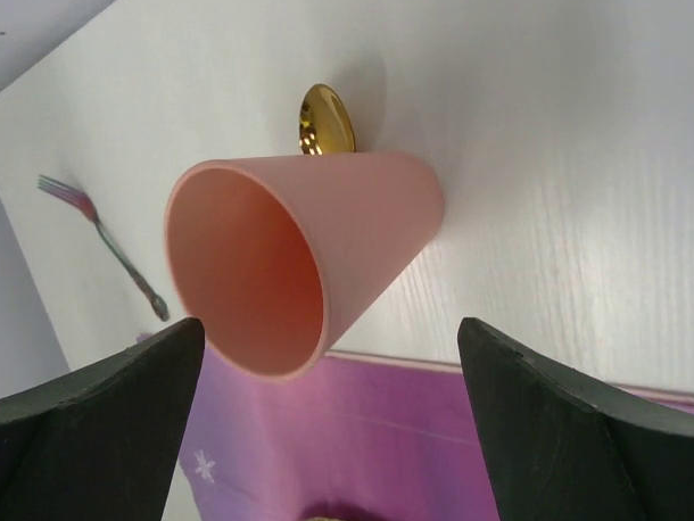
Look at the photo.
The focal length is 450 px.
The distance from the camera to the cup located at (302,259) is 23.4 cm.
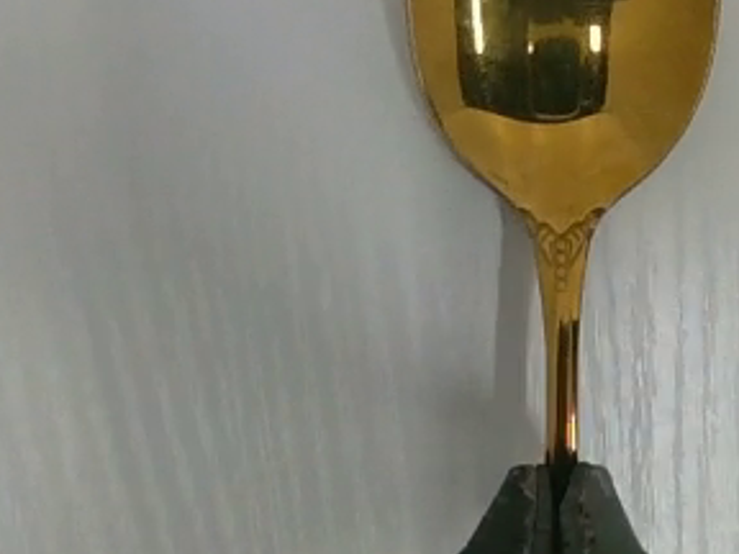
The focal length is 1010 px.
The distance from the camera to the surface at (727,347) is 15.3 cm.
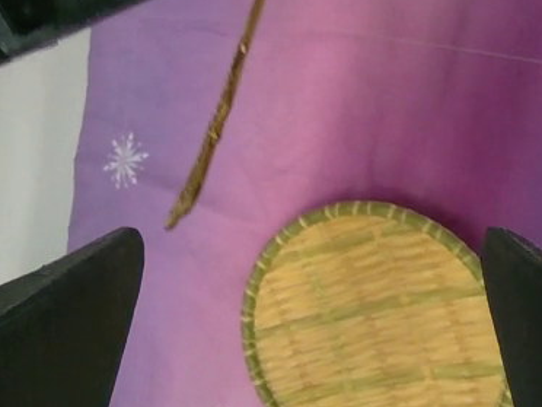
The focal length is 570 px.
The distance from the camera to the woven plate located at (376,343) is 36.0 cm.
